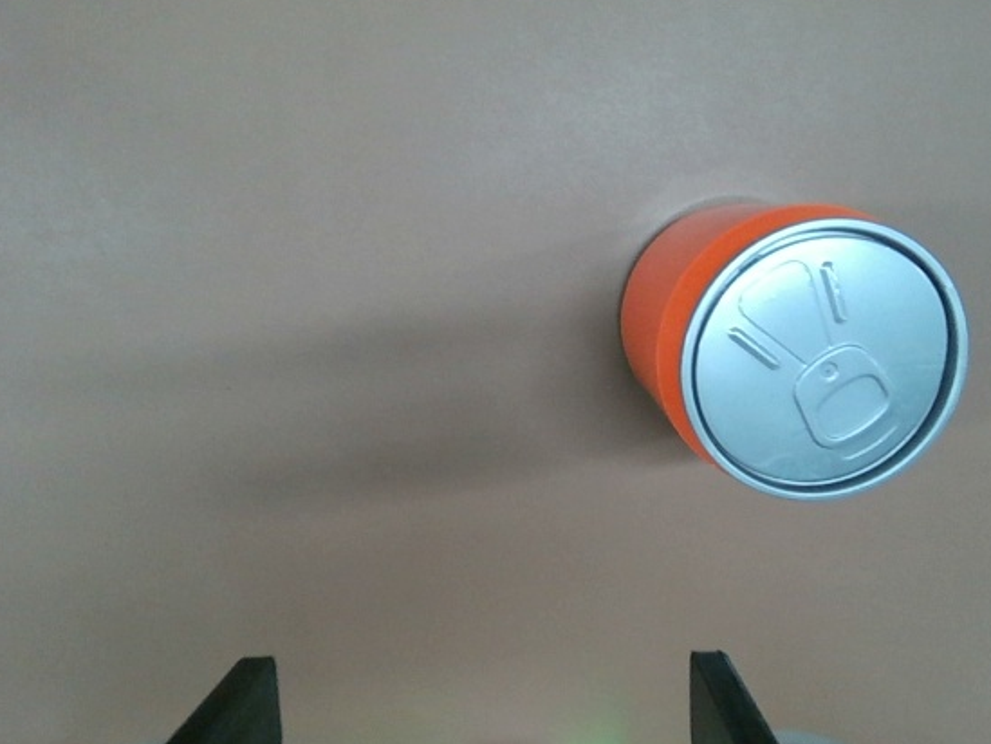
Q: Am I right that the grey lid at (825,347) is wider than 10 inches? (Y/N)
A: N
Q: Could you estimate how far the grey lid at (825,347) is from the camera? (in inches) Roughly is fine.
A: 16
